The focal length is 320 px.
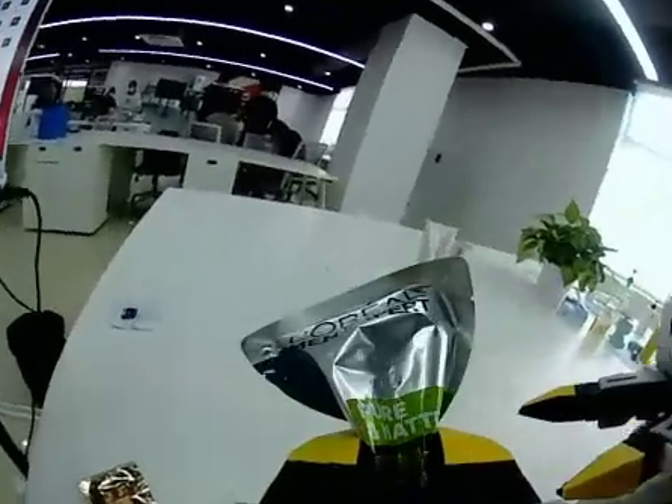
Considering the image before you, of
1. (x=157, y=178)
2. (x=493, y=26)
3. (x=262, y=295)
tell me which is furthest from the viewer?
(x=157, y=178)

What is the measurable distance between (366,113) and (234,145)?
1462 mm

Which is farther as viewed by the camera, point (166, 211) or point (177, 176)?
point (177, 176)

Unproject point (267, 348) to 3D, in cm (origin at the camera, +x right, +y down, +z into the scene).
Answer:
(-2.8, 3.7, 12.1)

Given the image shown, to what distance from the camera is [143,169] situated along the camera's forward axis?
2.702 meters

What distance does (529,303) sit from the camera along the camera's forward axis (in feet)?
2.801

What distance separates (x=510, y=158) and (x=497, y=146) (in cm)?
22.7

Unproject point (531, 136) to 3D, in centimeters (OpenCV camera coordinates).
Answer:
(184.9, -121.2, 256.5)

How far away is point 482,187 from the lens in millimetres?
3035

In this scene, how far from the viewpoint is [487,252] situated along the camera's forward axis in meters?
1.460

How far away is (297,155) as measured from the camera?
343.2cm

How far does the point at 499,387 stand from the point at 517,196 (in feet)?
9.144

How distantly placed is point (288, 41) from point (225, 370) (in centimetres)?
515.0

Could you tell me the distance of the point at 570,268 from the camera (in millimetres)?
902

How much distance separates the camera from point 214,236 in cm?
68.4

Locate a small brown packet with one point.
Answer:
(122, 501)

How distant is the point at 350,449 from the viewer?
8.7cm

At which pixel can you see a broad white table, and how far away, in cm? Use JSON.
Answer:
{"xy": [201, 325], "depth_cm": 38.4}

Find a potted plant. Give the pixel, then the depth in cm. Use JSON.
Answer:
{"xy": [565, 247], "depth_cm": 93.3}

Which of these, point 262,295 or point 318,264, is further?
point 318,264
